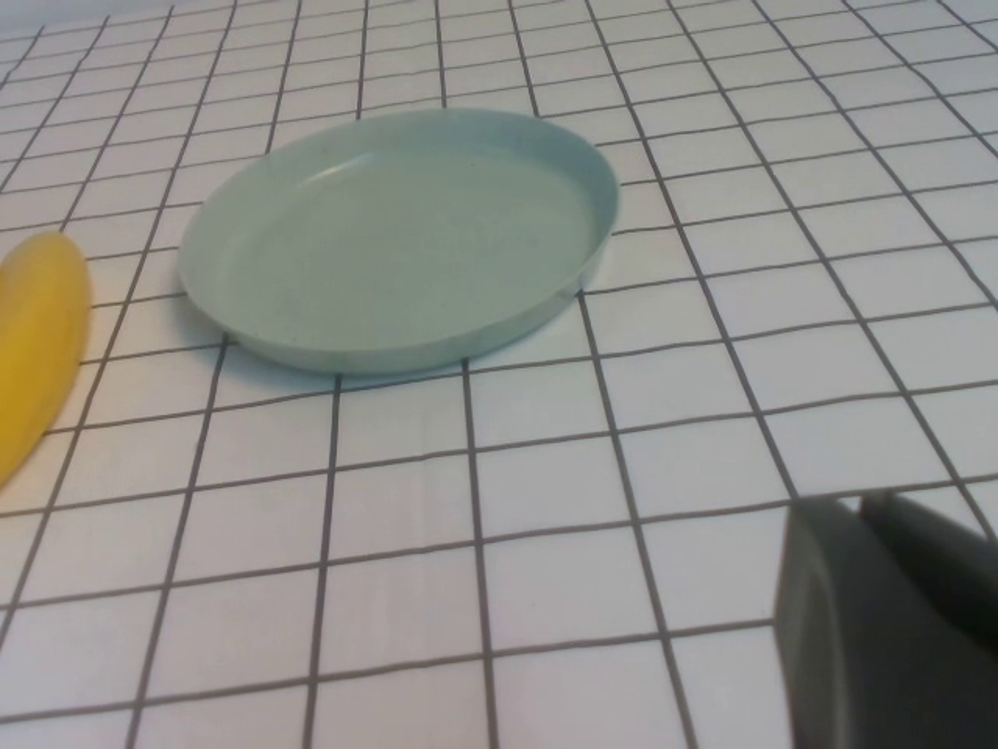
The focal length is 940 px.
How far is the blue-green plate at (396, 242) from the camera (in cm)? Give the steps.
Actual span: about 18.2 cm
Opposite edges: (179, 270), (614, 216)
Span in pixels = sqrt((614 - 179)^2 + (270 - 216)^2) = 438 px
Depth = focal length * actual span / span in pixels = 940 * 18.2 / 438 = 39.1 cm
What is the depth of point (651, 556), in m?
0.282
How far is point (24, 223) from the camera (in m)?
0.482
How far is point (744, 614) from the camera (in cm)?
26.4
